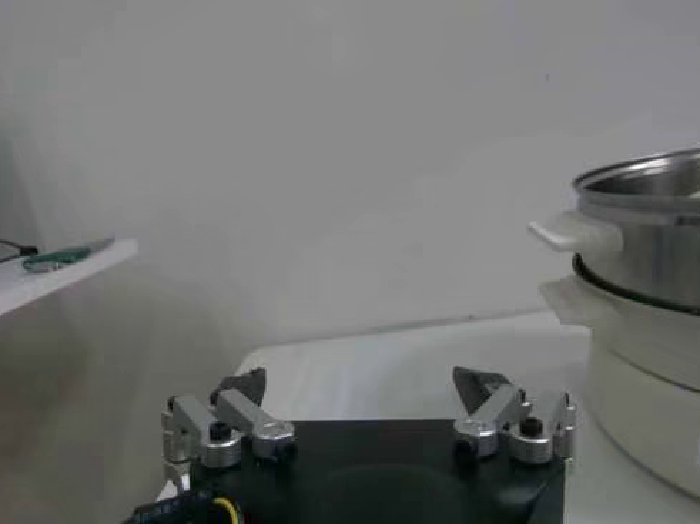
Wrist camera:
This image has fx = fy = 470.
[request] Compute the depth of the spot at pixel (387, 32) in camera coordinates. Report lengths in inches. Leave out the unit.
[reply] 24.7
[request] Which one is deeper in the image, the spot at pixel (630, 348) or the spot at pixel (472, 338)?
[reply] spot at pixel (472, 338)
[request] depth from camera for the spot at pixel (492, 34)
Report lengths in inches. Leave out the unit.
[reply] 24.3
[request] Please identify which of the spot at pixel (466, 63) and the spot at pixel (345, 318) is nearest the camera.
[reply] spot at pixel (466, 63)
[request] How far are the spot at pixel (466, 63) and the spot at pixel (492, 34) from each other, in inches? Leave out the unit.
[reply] 1.8
